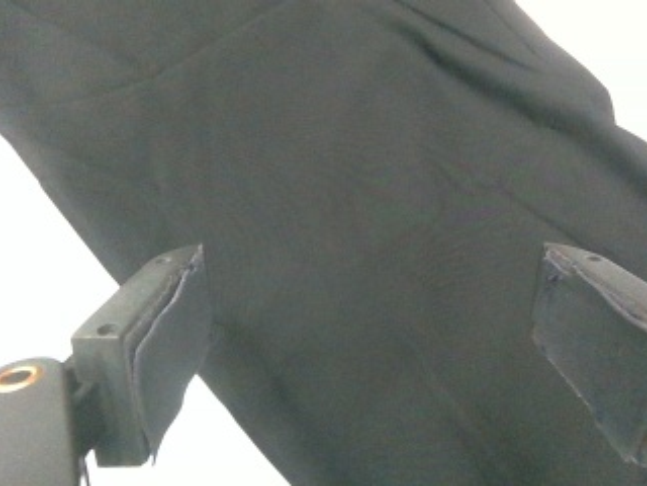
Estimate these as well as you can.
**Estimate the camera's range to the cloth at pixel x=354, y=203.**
around 15.8 centimetres

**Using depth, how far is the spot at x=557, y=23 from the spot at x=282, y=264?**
around 18.8 centimetres

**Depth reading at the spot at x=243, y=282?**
around 14.2 centimetres

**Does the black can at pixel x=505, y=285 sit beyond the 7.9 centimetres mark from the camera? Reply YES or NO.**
I'd need a view that shows the black can, and this one doesn't.

